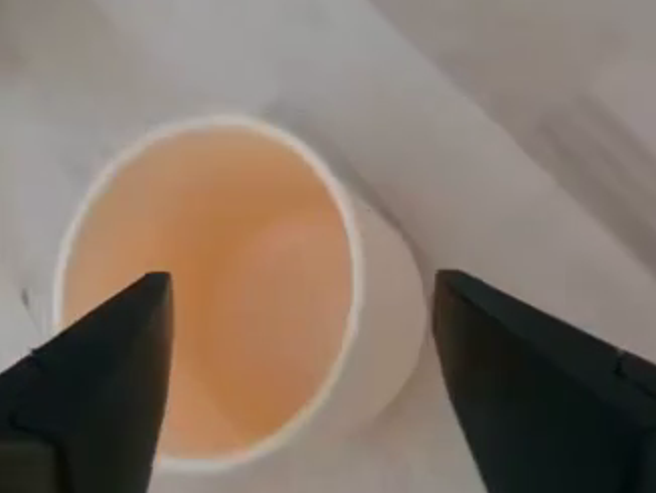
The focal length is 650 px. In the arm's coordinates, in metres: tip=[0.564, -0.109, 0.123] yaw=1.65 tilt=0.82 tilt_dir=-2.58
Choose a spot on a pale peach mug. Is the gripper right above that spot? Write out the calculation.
Pale peach mug: pixel (270, 286)
Going straight down, the gripper lands at: (446, 364)
Error right in the picture ~ -0.054 m
Error up in the picture ~ 0.027 m
Picture right, in the arm's axes = (cos(yaw), sin(yaw)) = (cos(1.65), sin(1.65)) = (-0.079, 0.997)
Picture up, in the arm's axes = (-sin(yaw), cos(yaw)) = (-0.997, -0.079)
Move = error right * picture right + error up * picture up = -0.054 * (-0.079, 0.997) + 0.027 * (-0.997, -0.079) = (-0.023, -0.056) m
Target = tip + move = (0.564, -0.109) + (-0.023, -0.056) = (0.541, -0.165) m
Length of the move = sqrt((-0.023)**2 + (-0.056)**2) = 0.061 m
Lined up (within 0.02 m)? 0.061 >= 0.02, so no
